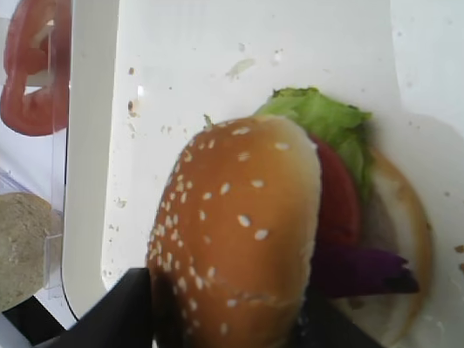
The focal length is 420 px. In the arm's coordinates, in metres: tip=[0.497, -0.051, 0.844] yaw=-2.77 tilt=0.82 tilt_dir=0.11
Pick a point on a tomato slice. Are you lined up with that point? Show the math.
Tomato slice: pixel (337, 203)
Going straight down, the gripper lands at: (215, 302)
Offset right in the image ≈ 0.013 m
Offset up in the image ≈ 0.025 m
Image right, in the arm's axes = (cos(yaw), sin(yaw)) = (cos(-2.77), sin(-2.77)) = (-0.932, -0.363)
Image up, in the arm's axes = (-sin(yaw), cos(yaw)) = (0.363, -0.932)
Move = offset right × image right + offset up × image up = 0.013 × (-0.932, -0.363) + 0.025 × (0.363, -0.932) = (-0.003, -0.028) m
New position = tip + move = (0.497, -0.051) + (-0.003, -0.028) = (0.494, -0.079) m
Length of the move = √((-0.003)² + (-0.028)²) = 0.028 m
Lined up (within 0.02 m)? 0.028 ≥ 0.02, so no
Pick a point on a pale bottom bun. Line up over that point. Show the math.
Pale bottom bun: pixel (401, 242)
Going straight down, the gripper lands at: (215, 302)
Offset right in the image ≈ 0.027 m
Offset up in the image ≈ 0.012 m
Image right, in the arm's axes = (cos(yaw), sin(yaw)) = (cos(-2.77), sin(-2.77)) = (-0.932, -0.363)
Image up, in the arm's axes = (-sin(yaw), cos(yaw)) = (0.363, -0.932)
Move = offset right × image right + offset up × image up = 0.027 × (-0.932, -0.363) + 0.012 × (0.363, -0.932) = (-0.021, -0.021) m
New position = tip + move = (0.497, -0.051) + (-0.021, -0.021) = (0.476, -0.072) m
Length of the move = √((-0.021)² + (-0.021)²) = 0.030 m
Lined up before the move (within 0.02 m)? 0.030 ≥ 0.02, so no
